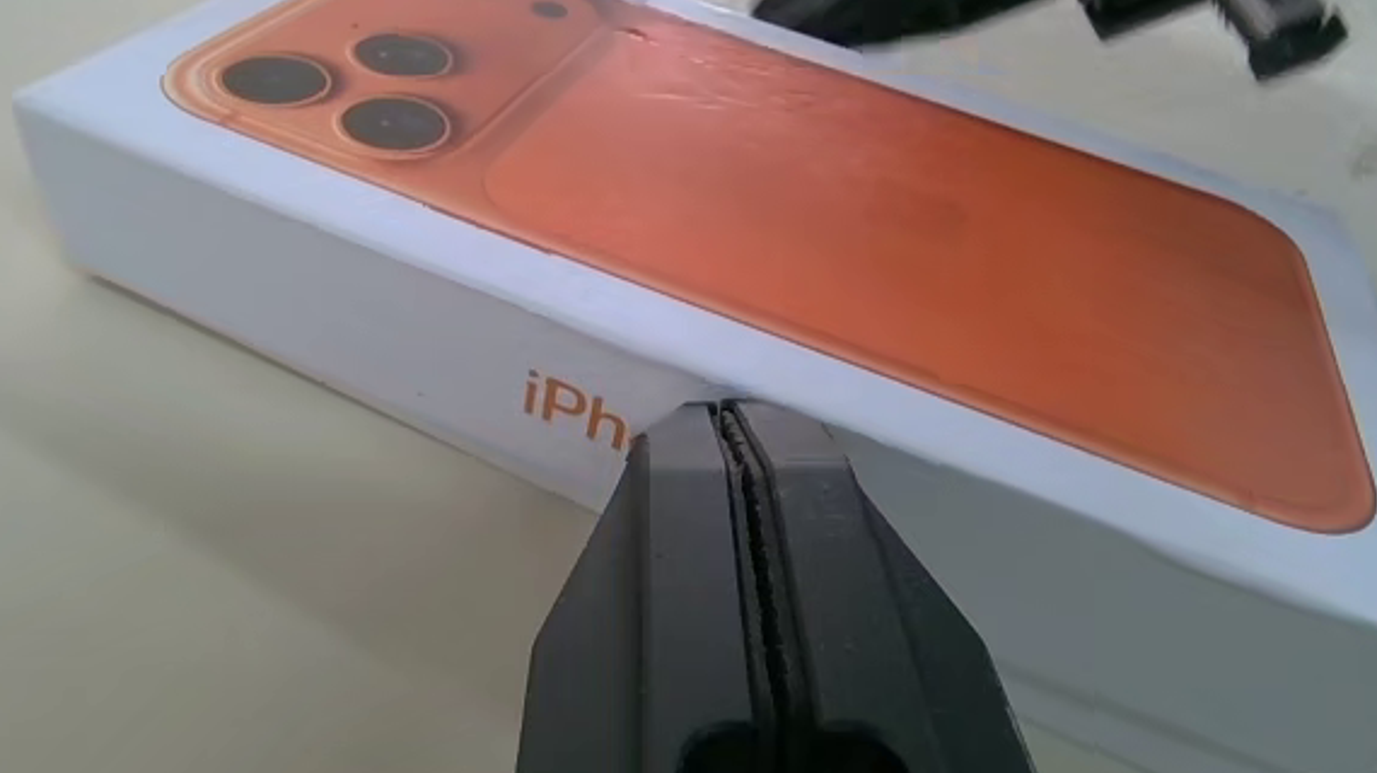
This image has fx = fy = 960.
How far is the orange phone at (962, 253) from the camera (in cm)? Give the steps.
Actual size: about 16.6 cm
Edge pixels: (287, 3), (1347, 396)
Apparent size = sqrt((1347 - 287)^2 + (396 - 3)^2) = 1131 px
Depth = focal length * actual size / apparent size = 960 * 16.6 / 1131 = 14.1 cm
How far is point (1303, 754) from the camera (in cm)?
10.8
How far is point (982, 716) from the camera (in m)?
0.06
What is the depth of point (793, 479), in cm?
7.7
